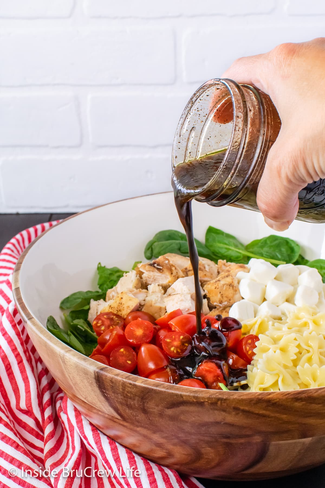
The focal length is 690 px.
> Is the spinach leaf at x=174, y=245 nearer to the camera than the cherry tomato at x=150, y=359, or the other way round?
The cherry tomato.
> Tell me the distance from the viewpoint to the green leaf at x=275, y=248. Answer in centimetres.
62.3 centimetres.
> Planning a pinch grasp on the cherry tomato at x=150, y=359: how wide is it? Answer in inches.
0.8 inches.
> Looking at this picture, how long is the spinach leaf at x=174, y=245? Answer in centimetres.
6.6 centimetres.
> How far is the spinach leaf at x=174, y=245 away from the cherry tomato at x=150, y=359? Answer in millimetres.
166 millimetres.
